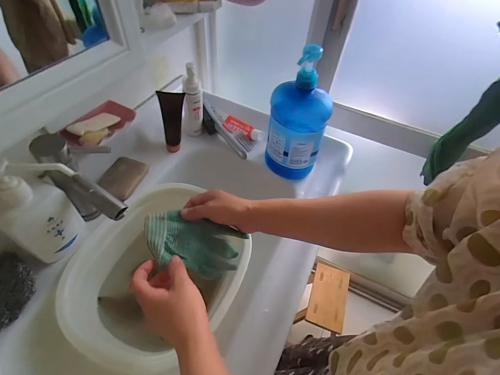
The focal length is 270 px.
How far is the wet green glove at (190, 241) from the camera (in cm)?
40.9
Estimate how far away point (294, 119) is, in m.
0.475
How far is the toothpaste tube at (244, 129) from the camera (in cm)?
66.3
